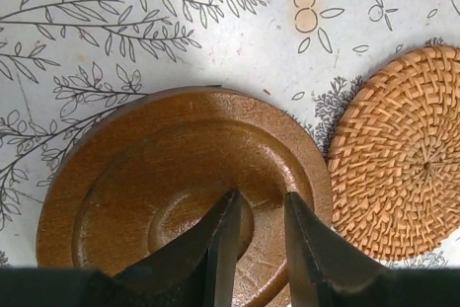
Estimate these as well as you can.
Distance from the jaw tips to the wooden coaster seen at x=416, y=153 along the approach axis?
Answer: about 0.031 meters
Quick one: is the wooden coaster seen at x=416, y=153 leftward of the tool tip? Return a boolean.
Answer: false
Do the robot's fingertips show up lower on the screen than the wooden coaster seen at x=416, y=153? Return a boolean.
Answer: true
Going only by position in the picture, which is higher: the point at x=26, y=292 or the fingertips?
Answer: the fingertips
